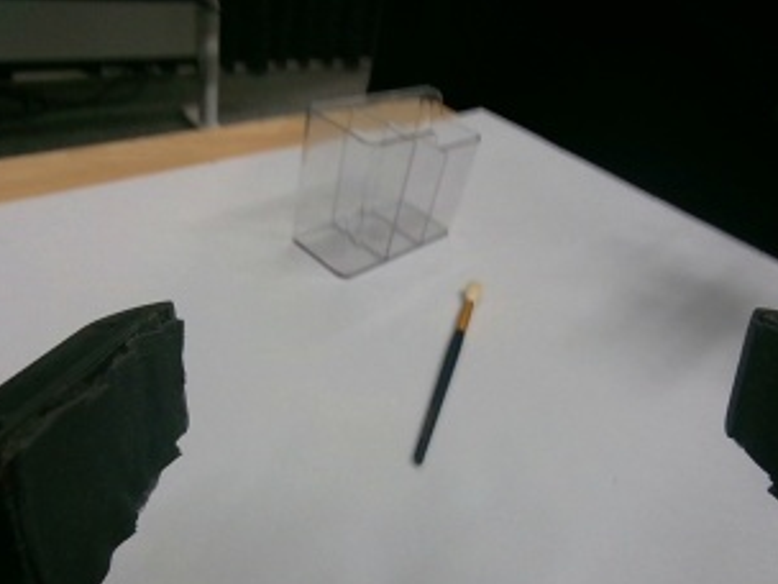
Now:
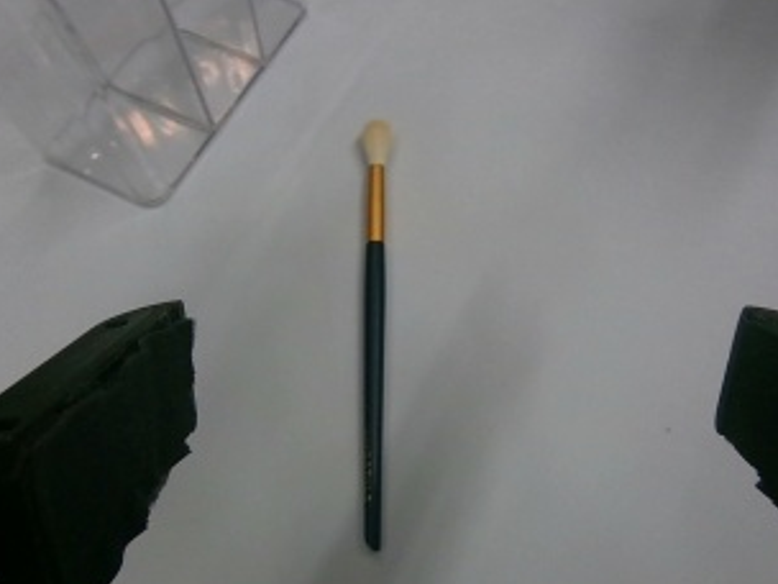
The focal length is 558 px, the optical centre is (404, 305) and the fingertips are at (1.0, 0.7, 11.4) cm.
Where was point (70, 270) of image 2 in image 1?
[283, 290]
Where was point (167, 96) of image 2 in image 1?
[365, 238]
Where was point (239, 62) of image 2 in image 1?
[405, 239]
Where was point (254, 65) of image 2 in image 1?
[413, 242]
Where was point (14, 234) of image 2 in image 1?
[259, 266]
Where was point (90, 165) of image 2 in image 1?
[316, 250]
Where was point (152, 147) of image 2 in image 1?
[350, 254]
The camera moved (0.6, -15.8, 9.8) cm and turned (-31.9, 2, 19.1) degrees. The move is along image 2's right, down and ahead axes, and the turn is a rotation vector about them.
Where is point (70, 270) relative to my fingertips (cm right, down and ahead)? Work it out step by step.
Match in image 1: (283, 290)
Lens distortion: small
Corrected for the turn = (283, 290) rotated by (31.9, -2, -19.1) degrees = (183, -1)
Shift in y = -1 - 270 = -271 px
Pixels from centre = -1 - 305 = -306 px
Depth = (focal length * move down - pixels from centre * move ahead) / shift = (558 * (-15.8) - (-306) * 9.8) / (-271) = (-8816.4 - (-2998.8)) / (-271) = -5817.6 / (-271) = 21.5 cm
Right of the camera = (x - centre x) * depth / focal length = (70 - 404) * 21.5 / 558 = -12.9 cm
Down from the camera = (y - centre y) * depth / focal length = (270 - 305) * 21.5 / 558 = -1.3 cm
Offset = (right, down, depth) - fingertips = (-12.9, -1.3, 21.5) - (1.0, 0.7, 11.4) = (-13.9, -2.0, 10.1) cm
If I closed now, would that point be between the fingertips? no
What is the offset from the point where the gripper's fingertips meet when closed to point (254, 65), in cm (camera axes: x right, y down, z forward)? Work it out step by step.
Match in image 1: (413, 242)
Lens distortion: small
Corrected for the turn = (413, 242) rotated by (31.9, -2, -19.1) degrees = (305, -125)
Shift in y = -125 - 65 = -190 px
Pixels from centre = -125 - 305 = -430 px
Depth = (focal length * move down - pixels from centre * move ahead) / shift = (558 * (-15.8) - (-430) * 9.8) / (-190) = (-8816.4 - (-4214)) / (-190) = -4602.4 / (-190) = 24.2 cm
Right of the camera = (x - centre x) * depth / focal length = (254 - 404) * 24.2 / 558 = -6.5 cm
Down from the camera = (y - centre y) * depth / focal length = (65 - 305) * 24.2 / 558 = -10.4 cm
Offset = (right, down, depth) - fingertips = (-6.5, -10.4, 24.2) - (1.0, 0.7, 11.4) = (-7.5, -11.1, 12.8) cm
If I closed now, would that point be between the fingertips? no
